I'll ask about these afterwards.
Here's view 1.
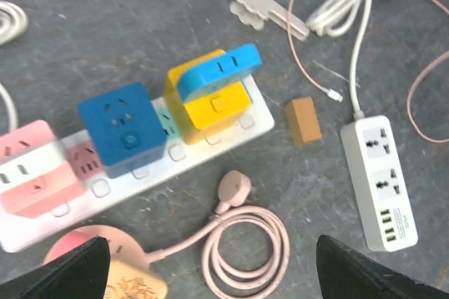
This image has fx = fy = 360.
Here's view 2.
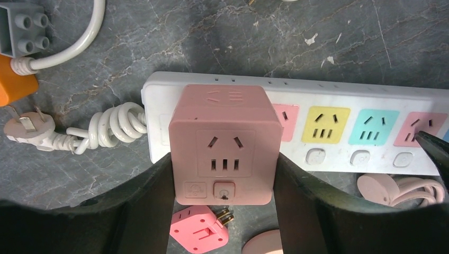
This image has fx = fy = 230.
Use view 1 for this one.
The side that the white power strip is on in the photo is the right.
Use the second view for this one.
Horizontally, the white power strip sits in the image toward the right.
